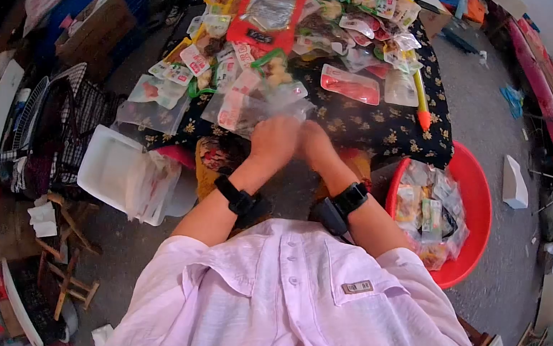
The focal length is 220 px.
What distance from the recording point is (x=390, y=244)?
0.304 meters

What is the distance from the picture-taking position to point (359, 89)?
1.481ft

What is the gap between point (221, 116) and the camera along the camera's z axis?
0.436 m

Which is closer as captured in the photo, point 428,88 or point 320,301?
point 320,301

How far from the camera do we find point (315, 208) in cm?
36.2

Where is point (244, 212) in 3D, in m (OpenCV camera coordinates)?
(-0.053, 0.065, 0.358)

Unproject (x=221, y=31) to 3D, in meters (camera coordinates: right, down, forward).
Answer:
(-0.133, -0.324, 0.416)

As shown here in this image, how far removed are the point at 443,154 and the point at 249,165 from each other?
460mm

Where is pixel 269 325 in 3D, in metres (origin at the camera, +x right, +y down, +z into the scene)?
(-0.009, 0.136, 0.163)

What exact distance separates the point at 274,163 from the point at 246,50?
0.888 ft

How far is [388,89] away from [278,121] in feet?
0.975

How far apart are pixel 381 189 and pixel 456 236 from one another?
1.544 ft

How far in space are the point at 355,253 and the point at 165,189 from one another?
0.560 metres

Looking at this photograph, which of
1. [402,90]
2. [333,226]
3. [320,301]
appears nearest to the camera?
[320,301]

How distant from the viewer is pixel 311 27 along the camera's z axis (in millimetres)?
419

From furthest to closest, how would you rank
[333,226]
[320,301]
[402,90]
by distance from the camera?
[402,90] > [333,226] > [320,301]

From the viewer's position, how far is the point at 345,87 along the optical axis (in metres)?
0.453

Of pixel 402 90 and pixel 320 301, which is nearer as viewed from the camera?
pixel 320 301

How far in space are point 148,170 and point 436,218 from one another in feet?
3.607

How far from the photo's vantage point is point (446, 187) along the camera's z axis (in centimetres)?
79.4

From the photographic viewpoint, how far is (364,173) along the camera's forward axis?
0.445 m

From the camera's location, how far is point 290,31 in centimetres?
42.5
